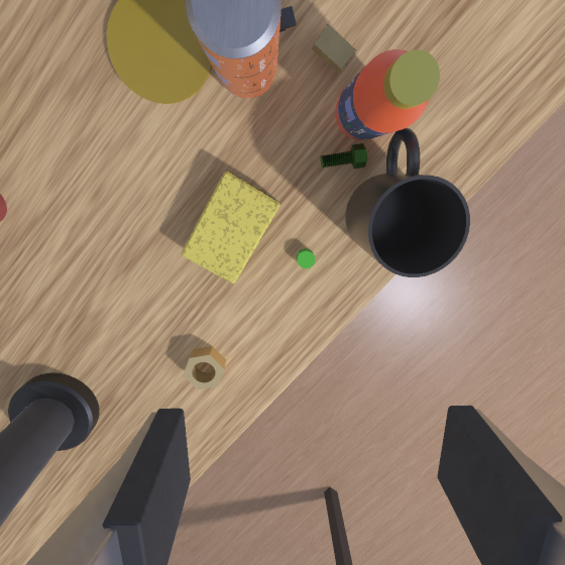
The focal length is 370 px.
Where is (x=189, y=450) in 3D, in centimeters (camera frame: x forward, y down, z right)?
(44.7, 20.2, -11.2)

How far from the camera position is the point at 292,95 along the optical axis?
338 mm

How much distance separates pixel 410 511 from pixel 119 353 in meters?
1.808

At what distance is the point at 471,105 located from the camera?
1.135 ft

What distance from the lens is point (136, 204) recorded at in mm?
362

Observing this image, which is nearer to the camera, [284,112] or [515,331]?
[284,112]

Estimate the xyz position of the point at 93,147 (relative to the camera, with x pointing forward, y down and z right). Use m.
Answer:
(0.346, -0.125, -0.176)

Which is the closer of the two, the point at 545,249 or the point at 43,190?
the point at 43,190

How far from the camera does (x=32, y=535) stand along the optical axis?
0.477 m

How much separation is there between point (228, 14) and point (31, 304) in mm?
341

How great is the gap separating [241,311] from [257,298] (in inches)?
0.90

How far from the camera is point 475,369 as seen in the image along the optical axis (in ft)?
4.960

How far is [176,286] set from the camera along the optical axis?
0.387 m

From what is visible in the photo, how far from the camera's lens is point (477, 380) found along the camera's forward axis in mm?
1527

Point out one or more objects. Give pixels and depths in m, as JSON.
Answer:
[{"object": "can", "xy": [239, 41], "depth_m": 0.208}, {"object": "mug", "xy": [409, 215], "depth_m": 0.370}, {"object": "bolt", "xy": [347, 157], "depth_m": 0.343}, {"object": "sponge", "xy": [230, 227], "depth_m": 0.347}, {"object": "block", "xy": [333, 48], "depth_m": 0.315}, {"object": "cap", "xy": [306, 258], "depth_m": 0.370}]

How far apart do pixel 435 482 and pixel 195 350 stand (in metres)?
1.708

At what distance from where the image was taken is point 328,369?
148.9 centimetres

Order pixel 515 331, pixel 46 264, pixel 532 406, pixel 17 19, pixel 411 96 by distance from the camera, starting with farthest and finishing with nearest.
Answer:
pixel 532 406 > pixel 515 331 > pixel 46 264 > pixel 17 19 > pixel 411 96
